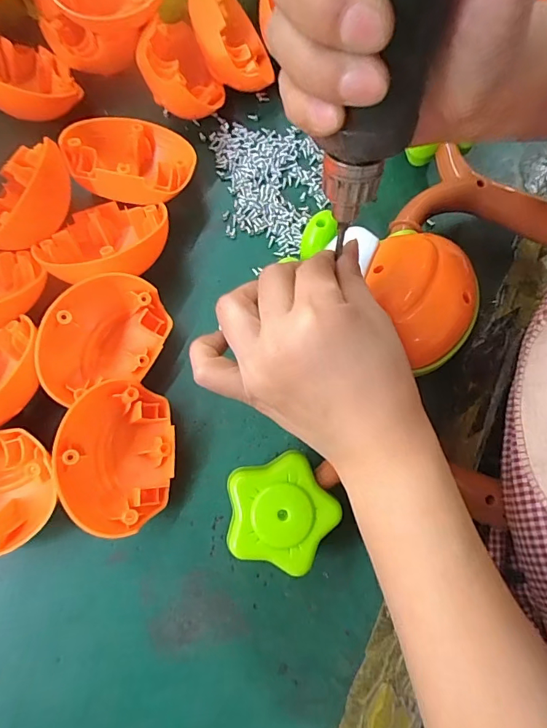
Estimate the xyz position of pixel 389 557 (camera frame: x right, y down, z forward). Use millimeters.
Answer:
(51, 86, 194)

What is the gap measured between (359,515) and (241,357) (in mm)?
93

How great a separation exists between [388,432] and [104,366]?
20.6cm

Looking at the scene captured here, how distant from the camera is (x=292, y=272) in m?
0.21

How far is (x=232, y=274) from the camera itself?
33.4cm

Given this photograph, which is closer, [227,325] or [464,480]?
[227,325]

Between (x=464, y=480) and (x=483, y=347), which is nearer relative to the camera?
(x=464, y=480)

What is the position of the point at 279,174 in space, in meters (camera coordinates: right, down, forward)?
(0.005, -0.153, 0.352)

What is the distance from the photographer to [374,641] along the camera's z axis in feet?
0.90

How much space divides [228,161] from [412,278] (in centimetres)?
18.9

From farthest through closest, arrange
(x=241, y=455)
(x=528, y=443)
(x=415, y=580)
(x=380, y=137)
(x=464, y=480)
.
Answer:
(x=241, y=455) → (x=464, y=480) → (x=528, y=443) → (x=415, y=580) → (x=380, y=137)

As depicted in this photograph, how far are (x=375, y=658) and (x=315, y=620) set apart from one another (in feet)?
0.14

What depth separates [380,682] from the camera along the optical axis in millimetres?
268

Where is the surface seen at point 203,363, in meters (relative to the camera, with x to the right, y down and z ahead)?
(-0.034, 0.000, 0.209)

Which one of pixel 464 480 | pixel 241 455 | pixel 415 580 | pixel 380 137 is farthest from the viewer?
pixel 241 455

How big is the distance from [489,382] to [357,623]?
0.19m

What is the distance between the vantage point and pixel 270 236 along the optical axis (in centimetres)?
34.0

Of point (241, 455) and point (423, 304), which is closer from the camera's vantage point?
point (423, 304)

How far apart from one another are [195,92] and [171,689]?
1.394 ft

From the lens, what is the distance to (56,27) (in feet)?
1.07

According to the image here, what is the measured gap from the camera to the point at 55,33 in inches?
12.59

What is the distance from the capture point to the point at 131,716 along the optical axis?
0.857 feet

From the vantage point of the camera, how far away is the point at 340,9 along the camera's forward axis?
125 mm
